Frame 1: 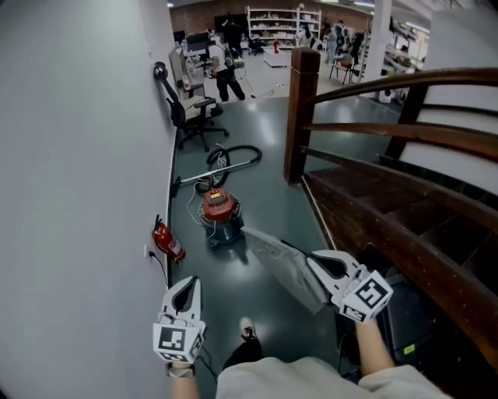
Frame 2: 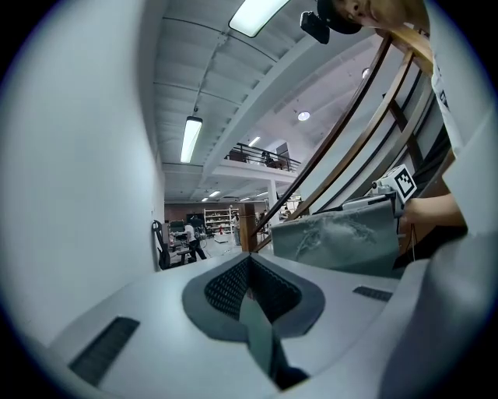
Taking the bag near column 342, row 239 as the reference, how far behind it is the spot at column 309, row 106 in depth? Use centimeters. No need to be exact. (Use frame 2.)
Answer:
about 423 centimeters
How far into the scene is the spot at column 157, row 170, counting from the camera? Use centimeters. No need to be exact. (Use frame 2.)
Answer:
about 207 centimeters
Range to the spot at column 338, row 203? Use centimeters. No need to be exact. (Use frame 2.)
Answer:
about 169 centimeters
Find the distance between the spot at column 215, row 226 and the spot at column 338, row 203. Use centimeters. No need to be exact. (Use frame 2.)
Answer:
about 582 centimeters
